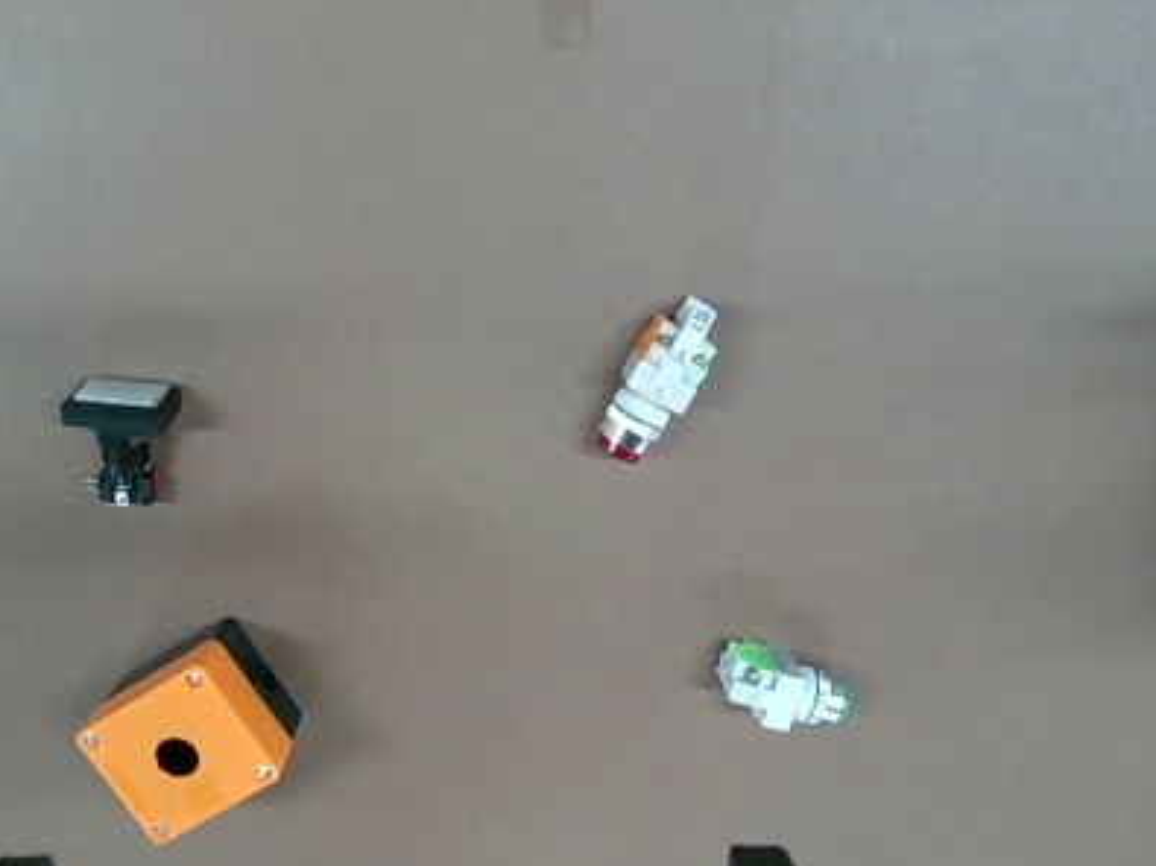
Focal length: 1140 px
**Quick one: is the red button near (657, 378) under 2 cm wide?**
No

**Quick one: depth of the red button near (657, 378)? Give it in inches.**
20.7 in

